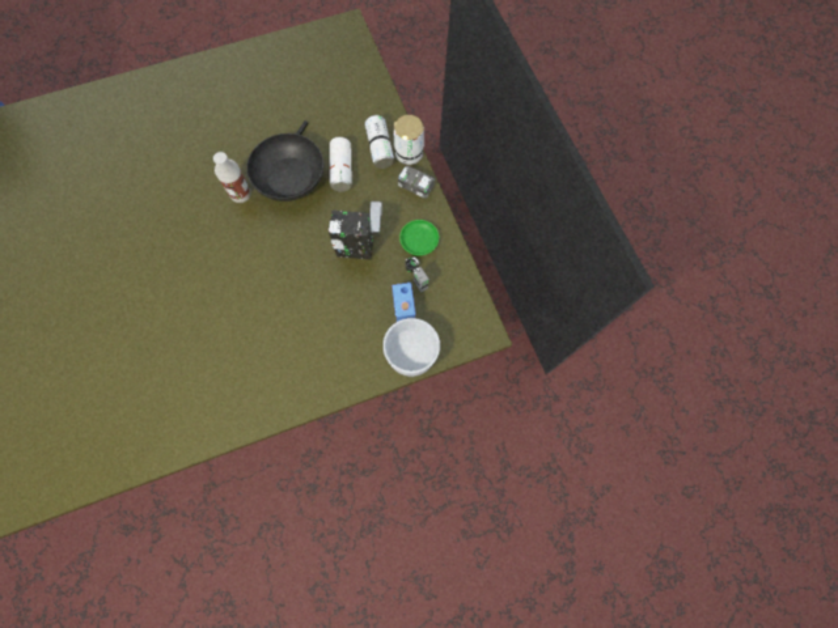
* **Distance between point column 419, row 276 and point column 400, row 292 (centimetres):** 5.8
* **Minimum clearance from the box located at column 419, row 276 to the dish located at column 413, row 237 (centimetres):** 5.2
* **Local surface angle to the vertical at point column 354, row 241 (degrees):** 1
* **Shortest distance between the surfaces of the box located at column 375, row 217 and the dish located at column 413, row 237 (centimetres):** 5.2
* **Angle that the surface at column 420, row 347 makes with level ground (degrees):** 0
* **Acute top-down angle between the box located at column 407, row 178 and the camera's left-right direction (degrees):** 28
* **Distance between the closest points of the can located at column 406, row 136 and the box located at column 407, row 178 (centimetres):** 2.4
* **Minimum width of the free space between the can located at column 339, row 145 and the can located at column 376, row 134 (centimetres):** 4.9
